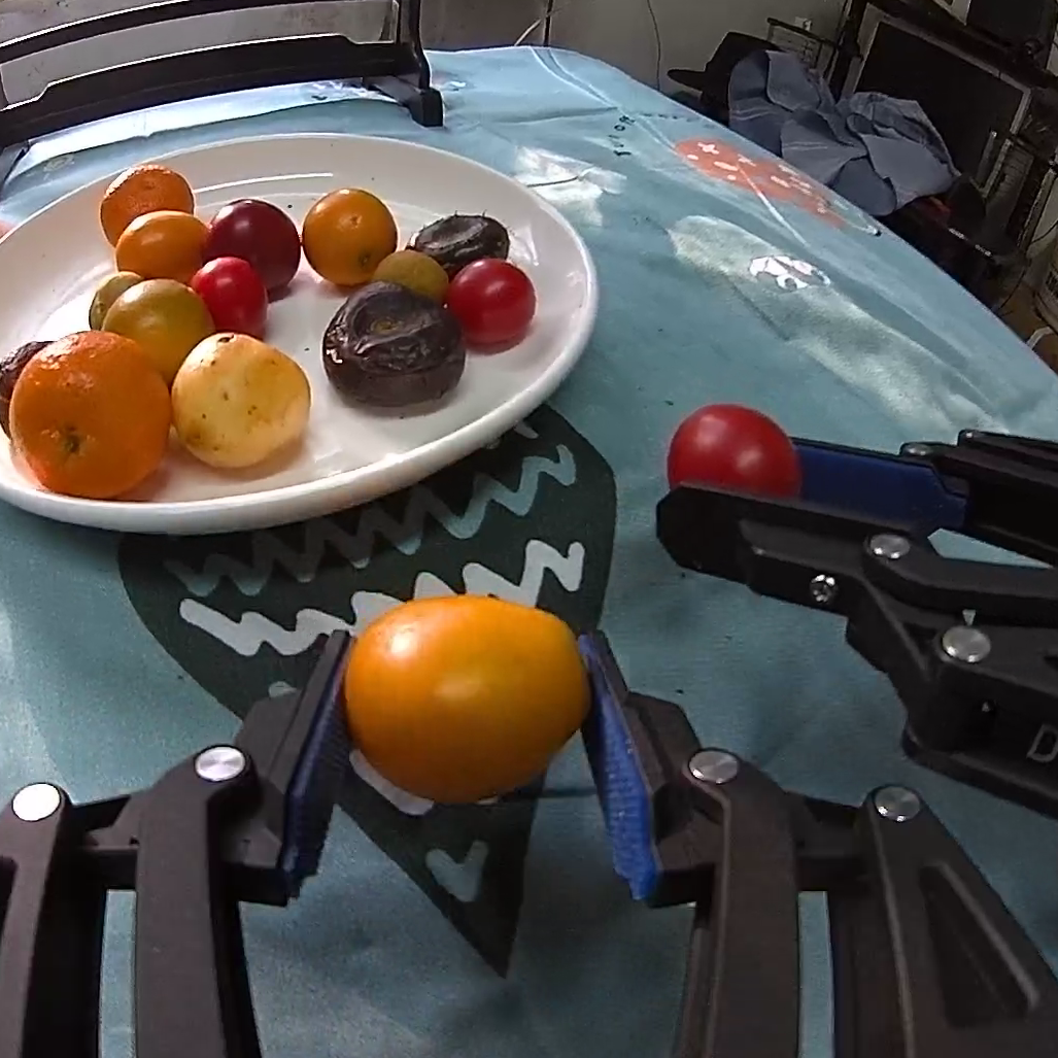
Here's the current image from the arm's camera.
width of the dark fruit located at 393,348 in scene (cm): 4.5
camera-to-white plate distance (cm): 21.9
3D distance between the dark fruit located at 393,348 and the white plate located at 32,287 (cm): 17.6
the tomato located at 724,446/the dark fruit located at 393,348 closer to camera: tomato
